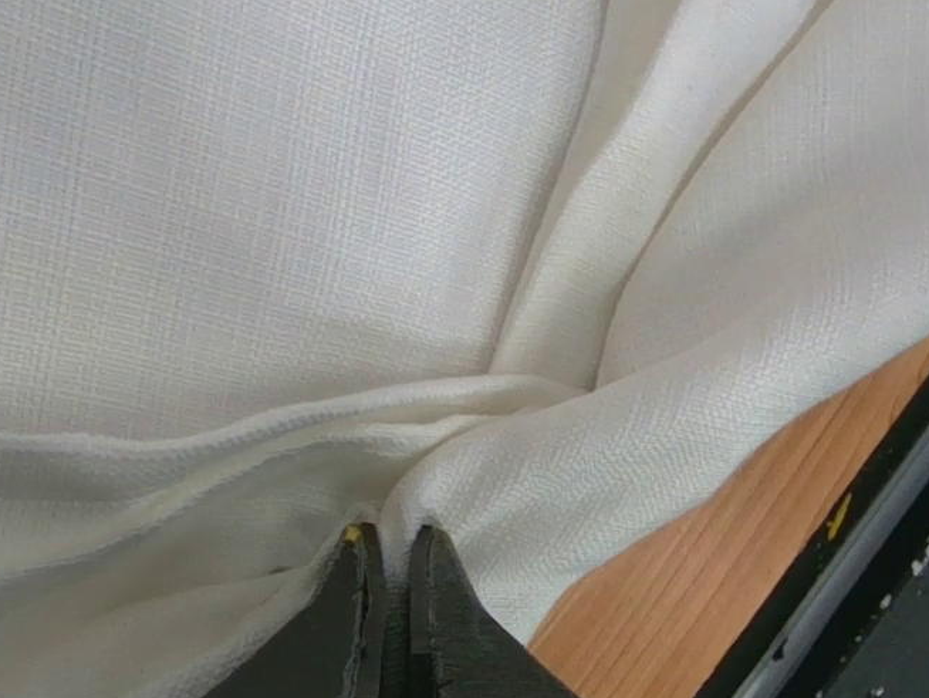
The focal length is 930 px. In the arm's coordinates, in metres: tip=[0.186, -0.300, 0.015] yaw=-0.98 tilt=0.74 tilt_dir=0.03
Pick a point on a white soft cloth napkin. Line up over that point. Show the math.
White soft cloth napkin: pixel (71, 253)
Where the gripper would land: (375, 536)
Error right in the image ~ -0.046 m
Error up in the image ~ 0.049 m
Image right, in the arm's axes = (cos(yaw), sin(yaw)) = (cos(-0.98), sin(-0.98)) = (0.557, -0.830)
Image up, in the arm's axes = (-sin(yaw), cos(yaw)) = (0.830, 0.557)
Move = error right * image right + error up * image up = -0.046 * (0.557, -0.830) + 0.049 * (0.830, 0.557) = (0.015, 0.065) m
New position = tip + move = (0.186, -0.300) + (0.015, 0.065) = (0.201, -0.235) m
Length of the move = sqrt(0.015**2 + 0.065**2) = 0.067 m
Lined up before moving (within 0.02 m)? 0.067 >= 0.02, so no
